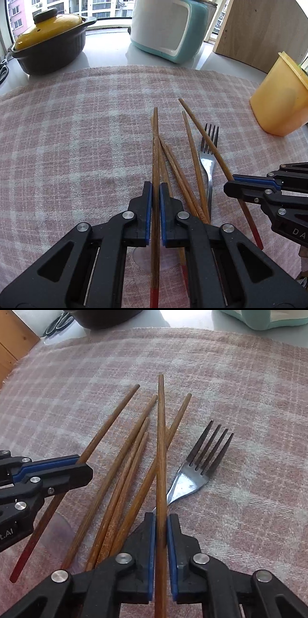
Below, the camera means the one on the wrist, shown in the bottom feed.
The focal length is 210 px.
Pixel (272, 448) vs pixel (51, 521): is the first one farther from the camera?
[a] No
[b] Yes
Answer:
a
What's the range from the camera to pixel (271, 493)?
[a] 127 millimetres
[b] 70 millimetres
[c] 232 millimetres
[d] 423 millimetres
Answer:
a
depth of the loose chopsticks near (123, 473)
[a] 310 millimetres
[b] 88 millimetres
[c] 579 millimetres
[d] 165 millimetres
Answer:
d
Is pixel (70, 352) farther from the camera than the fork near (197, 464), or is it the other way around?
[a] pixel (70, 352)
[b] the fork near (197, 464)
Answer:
a
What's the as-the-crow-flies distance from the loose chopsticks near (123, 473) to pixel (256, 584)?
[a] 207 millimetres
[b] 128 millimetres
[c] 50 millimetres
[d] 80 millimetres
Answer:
b
